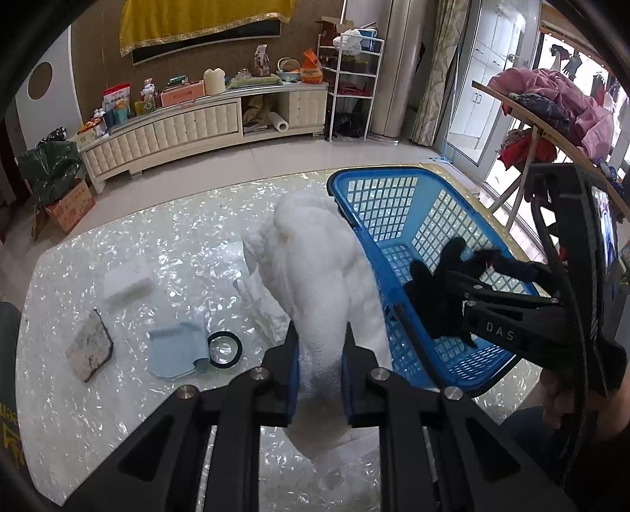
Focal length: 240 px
Question: Is it the pale blue cloth seen at (177,351) or the fluffy white towel seen at (323,268) that's farther from the camera?
Answer: pale blue cloth

Question: Tell me the distance between the camera and pixel (340,67). (in meters) No need to be exact.
Answer: 1.16

Question: What distance is there between pixel (172,197) and the fluffy white towel seen at (323,268) in meters? No need to be exact.
Answer: 1.29

Question: camera to pixel (273,74) distance pls
(in meters) No need to be exact.
Answer: 1.22

Question: Measured from the camera, is pixel (302,264) farther than pixel (459,407)?
Answer: yes

Question: If you measured from the camera, would pixel (172,197) or pixel (158,294) be closer?
Answer: pixel (158,294)

Question: Where along the depth axis is pixel (160,188), counting from the camera in meters? No need to be exact.
Answer: 1.13

